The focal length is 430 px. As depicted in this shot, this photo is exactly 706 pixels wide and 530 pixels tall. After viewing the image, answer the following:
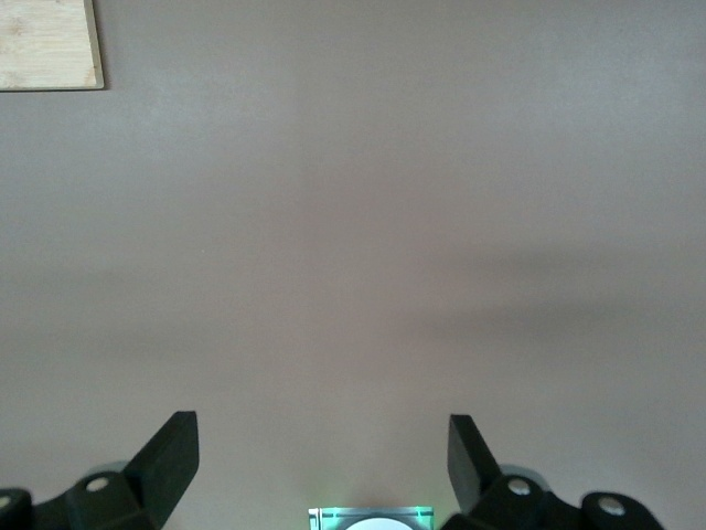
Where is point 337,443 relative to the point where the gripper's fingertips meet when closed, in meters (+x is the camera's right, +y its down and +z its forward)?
(-0.018, 0.208, 0.483)

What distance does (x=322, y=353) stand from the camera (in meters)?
0.609

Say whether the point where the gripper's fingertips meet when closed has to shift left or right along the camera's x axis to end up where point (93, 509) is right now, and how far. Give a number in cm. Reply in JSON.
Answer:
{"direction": "left", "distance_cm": 4.9}

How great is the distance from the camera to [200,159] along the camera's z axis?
0.542m

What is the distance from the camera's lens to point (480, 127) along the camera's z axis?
530 mm

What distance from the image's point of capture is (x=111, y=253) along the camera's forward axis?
573 millimetres

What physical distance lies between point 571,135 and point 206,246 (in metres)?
0.492

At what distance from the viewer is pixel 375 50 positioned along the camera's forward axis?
0.508 metres

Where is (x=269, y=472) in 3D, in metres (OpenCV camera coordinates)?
(-0.134, 0.319, 0.661)

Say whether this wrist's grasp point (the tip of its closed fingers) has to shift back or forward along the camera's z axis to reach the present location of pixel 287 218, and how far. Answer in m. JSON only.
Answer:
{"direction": "forward", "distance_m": 0.397}

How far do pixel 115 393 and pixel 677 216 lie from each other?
2.703ft

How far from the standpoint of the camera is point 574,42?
1.658ft

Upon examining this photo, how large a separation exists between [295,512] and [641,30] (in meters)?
0.823

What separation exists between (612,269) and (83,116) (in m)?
0.718

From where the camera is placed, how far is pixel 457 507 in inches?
26.60

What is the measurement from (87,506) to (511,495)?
0.099 metres

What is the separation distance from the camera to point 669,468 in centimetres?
65.4

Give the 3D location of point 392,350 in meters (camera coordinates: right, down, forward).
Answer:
(0.052, 0.119, 0.608)

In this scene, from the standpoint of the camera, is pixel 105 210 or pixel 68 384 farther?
pixel 68 384

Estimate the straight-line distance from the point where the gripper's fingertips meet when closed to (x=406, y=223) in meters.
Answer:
0.421

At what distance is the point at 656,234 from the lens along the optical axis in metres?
0.563

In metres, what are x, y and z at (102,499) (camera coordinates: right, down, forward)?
(-0.060, 0.055, 0.100)

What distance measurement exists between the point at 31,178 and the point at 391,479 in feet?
2.175

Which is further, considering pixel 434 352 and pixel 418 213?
pixel 434 352
